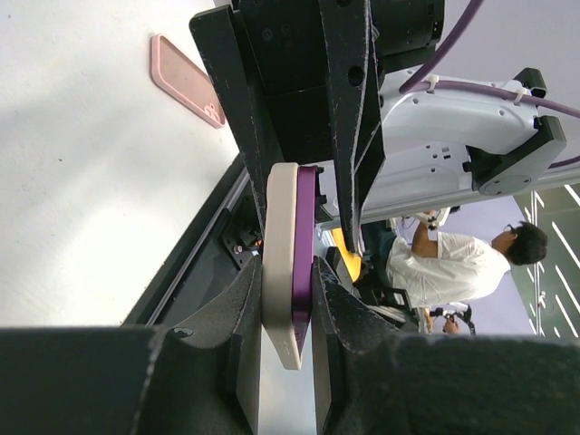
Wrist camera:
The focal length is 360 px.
Quick one: lateral offset from the jaws to the purple phone case at [306, 174], in centimetres? Just the number. Positive means right. Answer: 0.8
Still short of the purple phone case at [306, 174] after the jaws advance 1 centimetre straight ahead? Answer yes or no. Answer: yes
